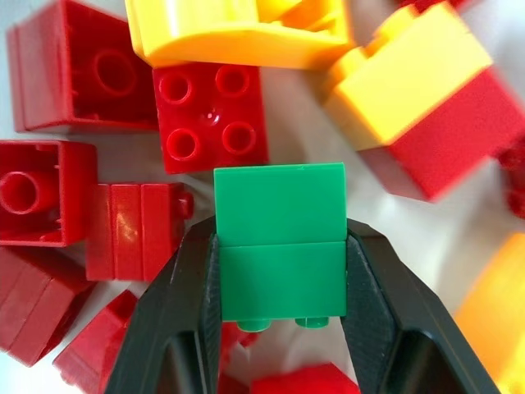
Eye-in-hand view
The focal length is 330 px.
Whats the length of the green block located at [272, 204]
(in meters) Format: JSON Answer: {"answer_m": 0.032}
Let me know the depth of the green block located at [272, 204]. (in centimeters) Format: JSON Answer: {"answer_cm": 8.0}
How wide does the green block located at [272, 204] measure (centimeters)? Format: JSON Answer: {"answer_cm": 1.9}
